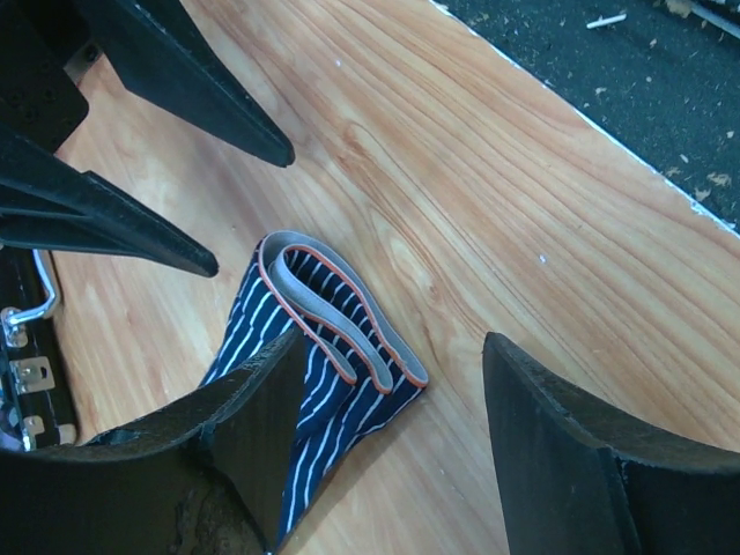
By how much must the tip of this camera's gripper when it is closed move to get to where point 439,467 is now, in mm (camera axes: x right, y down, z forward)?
(17, 49, 27)

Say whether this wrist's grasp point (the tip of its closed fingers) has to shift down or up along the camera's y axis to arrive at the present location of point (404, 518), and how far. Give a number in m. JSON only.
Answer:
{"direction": "down", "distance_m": 0.072}

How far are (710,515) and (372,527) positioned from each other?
17.4 cm

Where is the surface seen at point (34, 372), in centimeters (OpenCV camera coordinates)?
(-25.7, 7.3, 39.6)

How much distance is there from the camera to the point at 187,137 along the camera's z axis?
28.7 cm

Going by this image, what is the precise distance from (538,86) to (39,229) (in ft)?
0.560

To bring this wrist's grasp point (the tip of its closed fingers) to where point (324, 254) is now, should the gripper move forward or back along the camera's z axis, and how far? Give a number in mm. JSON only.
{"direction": "forward", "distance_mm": 41}

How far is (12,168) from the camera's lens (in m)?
0.134

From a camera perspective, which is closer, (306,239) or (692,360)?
(692,360)

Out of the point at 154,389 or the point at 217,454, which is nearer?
the point at 217,454

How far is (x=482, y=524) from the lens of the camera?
164 mm

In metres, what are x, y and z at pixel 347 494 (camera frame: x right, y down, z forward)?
(-0.009, 0.090, 0.207)

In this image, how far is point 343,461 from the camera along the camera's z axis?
0.208 meters

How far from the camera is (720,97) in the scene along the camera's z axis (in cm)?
13.4

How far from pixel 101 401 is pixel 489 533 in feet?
1.049

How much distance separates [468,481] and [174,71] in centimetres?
16.9

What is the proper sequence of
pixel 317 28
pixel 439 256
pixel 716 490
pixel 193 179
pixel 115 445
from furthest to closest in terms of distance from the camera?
pixel 193 179
pixel 317 28
pixel 439 256
pixel 115 445
pixel 716 490

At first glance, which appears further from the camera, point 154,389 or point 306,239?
point 154,389

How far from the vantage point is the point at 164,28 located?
0.514 ft

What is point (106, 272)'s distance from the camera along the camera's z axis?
0.364m

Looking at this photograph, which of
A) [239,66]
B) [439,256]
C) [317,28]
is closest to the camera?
[439,256]

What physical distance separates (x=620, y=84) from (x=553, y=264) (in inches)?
2.40

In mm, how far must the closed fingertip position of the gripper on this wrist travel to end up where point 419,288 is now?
36

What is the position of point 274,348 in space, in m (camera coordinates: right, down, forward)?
(-0.024, 0.018, 0.126)

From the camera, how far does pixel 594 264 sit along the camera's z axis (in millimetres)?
139

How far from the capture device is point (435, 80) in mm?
174

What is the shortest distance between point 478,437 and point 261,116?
13.3 cm
